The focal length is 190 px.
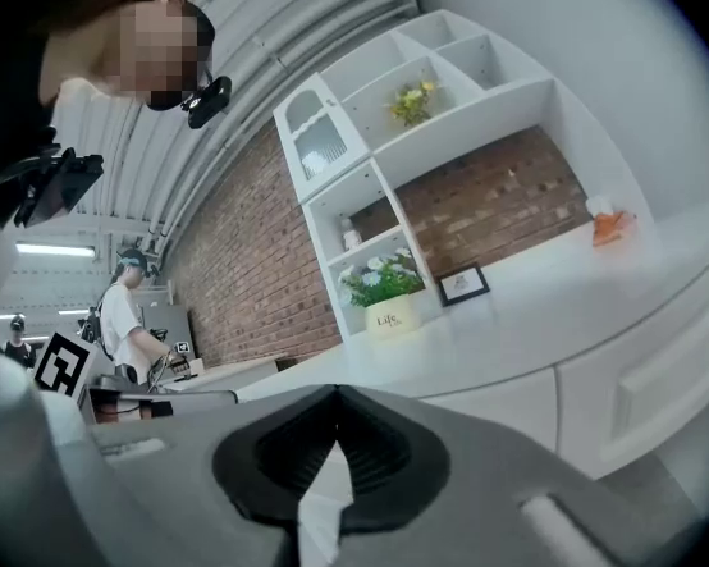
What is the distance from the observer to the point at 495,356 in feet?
0.473

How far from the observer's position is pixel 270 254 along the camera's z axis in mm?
1178

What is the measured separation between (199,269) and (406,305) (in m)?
2.192

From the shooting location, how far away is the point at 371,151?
539mm

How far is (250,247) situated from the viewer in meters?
1.276

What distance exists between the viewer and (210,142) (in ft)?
3.853

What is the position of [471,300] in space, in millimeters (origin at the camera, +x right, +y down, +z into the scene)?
(357, 49, 546)

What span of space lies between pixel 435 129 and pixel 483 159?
1.111 ft

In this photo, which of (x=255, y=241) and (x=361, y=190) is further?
(x=255, y=241)

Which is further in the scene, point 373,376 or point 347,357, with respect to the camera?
point 347,357

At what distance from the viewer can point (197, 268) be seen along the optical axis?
5.623 feet

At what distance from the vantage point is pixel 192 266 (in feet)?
5.849

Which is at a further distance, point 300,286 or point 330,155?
point 300,286

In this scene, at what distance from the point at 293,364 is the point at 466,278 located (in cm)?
102.1

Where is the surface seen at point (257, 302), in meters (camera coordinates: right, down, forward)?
(-0.666, 0.133, 1.234)

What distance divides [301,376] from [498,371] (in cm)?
25.5

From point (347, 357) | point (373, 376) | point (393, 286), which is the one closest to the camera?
point (373, 376)

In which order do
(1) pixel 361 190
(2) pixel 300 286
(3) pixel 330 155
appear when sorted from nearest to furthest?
(3) pixel 330 155 < (1) pixel 361 190 < (2) pixel 300 286

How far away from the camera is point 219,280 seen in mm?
1477

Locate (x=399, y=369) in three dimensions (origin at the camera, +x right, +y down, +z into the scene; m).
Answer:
(0.051, 0.094, 0.201)

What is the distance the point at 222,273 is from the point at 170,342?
3.444ft

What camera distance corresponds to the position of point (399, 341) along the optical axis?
13.33 inches

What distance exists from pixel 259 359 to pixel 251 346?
267mm
